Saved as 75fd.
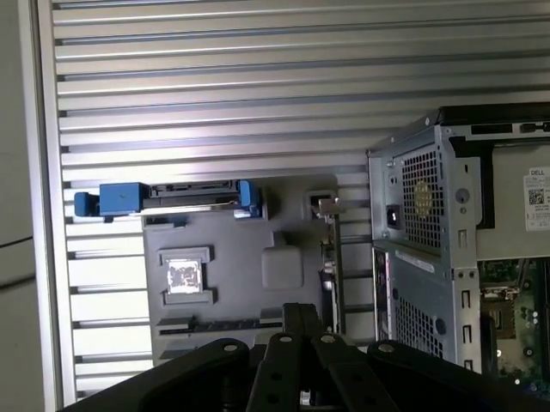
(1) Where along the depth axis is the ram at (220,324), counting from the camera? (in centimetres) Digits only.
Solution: 36.9
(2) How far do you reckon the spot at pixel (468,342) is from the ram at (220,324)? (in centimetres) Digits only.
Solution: 24.4
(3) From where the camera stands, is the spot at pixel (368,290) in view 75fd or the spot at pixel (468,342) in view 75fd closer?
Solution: spot at pixel (468,342) in view 75fd
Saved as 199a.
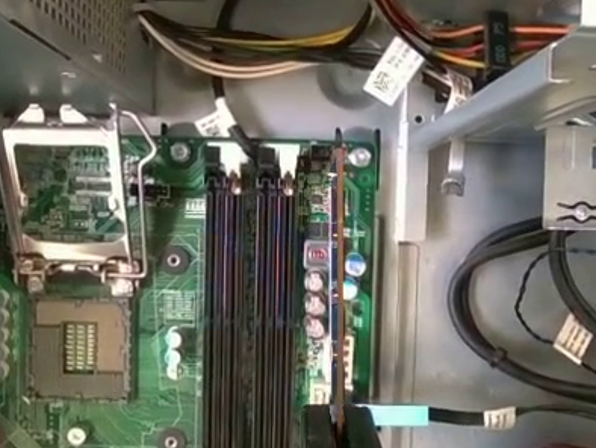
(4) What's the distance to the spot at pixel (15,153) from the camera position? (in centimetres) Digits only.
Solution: 22.3
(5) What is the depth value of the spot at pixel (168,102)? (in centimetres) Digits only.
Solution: 25.0
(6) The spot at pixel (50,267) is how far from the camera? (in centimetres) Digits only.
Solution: 23.6
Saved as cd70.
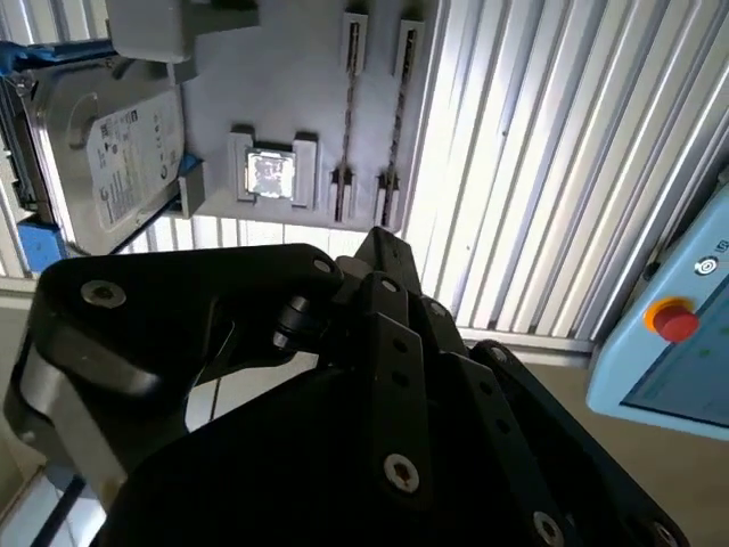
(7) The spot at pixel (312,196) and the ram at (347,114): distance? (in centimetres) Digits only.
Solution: 6.7
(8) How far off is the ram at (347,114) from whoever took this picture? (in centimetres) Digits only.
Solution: 32.4
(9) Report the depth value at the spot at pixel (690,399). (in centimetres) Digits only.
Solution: 43.0
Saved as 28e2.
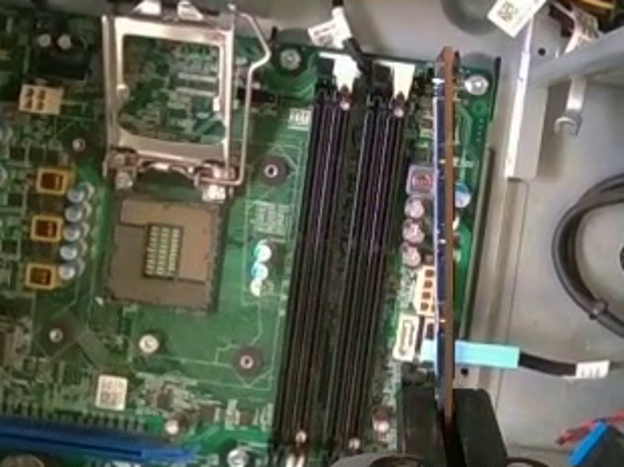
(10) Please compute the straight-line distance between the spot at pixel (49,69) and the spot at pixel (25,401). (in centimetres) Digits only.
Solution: 13.1
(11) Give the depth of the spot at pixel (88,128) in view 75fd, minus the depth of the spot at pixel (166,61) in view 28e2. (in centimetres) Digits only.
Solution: 6.9
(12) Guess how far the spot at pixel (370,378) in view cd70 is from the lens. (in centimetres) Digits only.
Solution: 7.9
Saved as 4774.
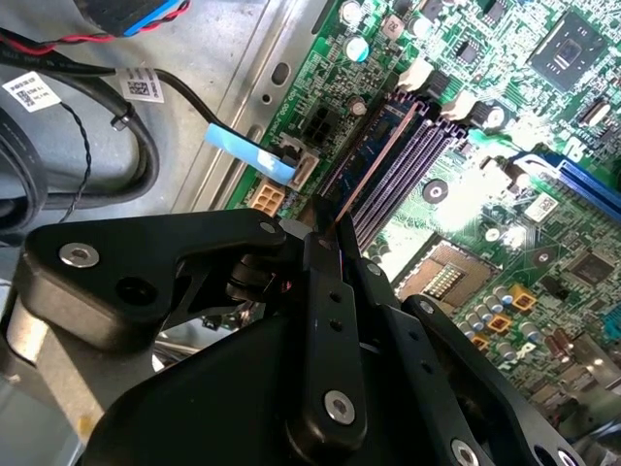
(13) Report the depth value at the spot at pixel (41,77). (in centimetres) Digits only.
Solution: 14.7
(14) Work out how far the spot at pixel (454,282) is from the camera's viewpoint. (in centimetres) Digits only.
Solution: 20.5
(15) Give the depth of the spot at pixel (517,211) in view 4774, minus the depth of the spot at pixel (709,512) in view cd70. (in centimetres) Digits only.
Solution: -42.0
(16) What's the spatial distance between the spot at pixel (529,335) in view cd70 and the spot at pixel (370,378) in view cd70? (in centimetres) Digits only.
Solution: 39.5
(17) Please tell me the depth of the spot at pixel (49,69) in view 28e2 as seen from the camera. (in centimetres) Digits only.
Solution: 31.3
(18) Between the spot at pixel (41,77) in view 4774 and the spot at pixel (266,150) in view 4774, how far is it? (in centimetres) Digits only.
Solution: 9.2
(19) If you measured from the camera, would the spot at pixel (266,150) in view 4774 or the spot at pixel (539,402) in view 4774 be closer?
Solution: spot at pixel (266,150) in view 4774
